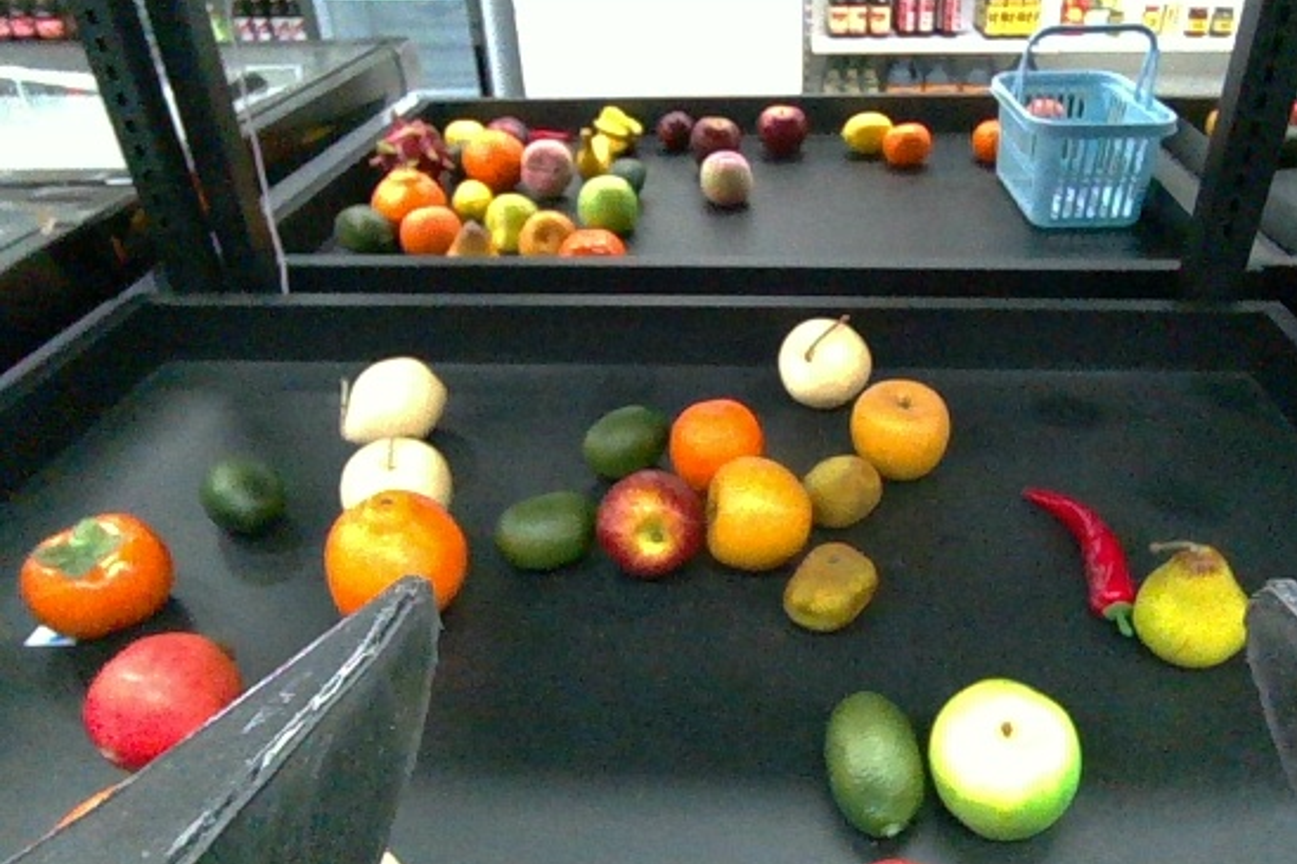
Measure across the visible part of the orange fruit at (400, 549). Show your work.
Real span: about 9.5 cm
Edges: (324, 555), (466, 545)
Span in pixels = sqrt((466 - 324)^2 + (555 - 545)^2) = 142 px
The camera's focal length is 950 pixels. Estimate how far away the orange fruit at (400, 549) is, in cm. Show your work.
Depth = focal length * real span / span in pixels = 950 * 9.5 / 142 = 63.6 cm
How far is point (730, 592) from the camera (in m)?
0.713
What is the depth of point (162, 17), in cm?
89.6
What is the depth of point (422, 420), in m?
0.882
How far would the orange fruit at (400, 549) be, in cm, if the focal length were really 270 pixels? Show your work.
Depth = focal length * real span / span in pixels = 270 * 9.5 / 142 = 18.1 cm
